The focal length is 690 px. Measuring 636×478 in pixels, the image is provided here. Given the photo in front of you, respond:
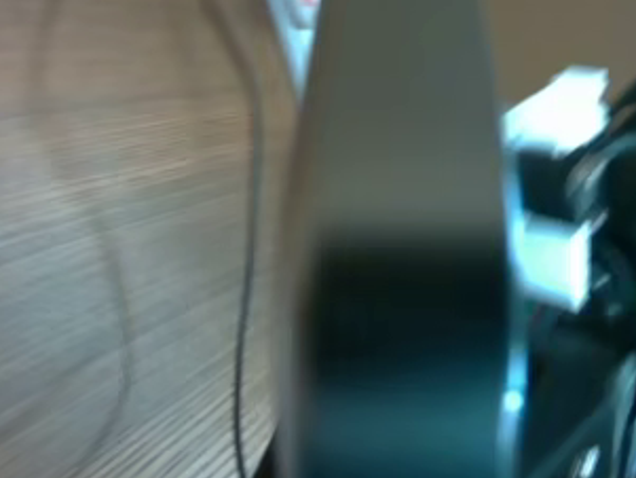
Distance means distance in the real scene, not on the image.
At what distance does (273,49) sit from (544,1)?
0.485 m

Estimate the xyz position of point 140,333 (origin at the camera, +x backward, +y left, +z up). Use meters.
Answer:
(-0.408, 0.101, -0.054)

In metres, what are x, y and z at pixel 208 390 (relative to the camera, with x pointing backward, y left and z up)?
(-0.448, 0.068, -0.096)

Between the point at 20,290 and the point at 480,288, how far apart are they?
0.336m

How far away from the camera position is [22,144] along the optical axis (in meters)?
0.361

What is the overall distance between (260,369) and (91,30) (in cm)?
24.8

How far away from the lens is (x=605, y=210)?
23.9 centimetres

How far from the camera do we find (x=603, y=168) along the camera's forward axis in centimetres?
23.1

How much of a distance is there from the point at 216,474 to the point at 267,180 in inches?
8.56

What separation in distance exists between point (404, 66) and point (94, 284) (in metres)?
0.351

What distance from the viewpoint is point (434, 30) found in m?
0.065

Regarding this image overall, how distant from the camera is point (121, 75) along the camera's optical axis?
426mm

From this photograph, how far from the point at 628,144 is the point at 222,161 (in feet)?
1.061

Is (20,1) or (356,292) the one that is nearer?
(356,292)

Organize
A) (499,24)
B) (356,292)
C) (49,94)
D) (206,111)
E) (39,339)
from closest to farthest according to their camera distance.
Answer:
(356,292) → (39,339) → (49,94) → (206,111) → (499,24)

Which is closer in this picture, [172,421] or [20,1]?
[20,1]

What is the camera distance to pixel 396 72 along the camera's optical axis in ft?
0.201

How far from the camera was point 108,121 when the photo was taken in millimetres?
412

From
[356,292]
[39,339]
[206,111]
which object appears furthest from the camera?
[206,111]

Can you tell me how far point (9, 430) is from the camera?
33.3 centimetres

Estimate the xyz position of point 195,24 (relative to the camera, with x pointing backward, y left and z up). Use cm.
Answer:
(-49.5, 8.6, 15.3)

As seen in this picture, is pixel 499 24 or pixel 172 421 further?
pixel 499 24

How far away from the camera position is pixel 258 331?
50.2cm
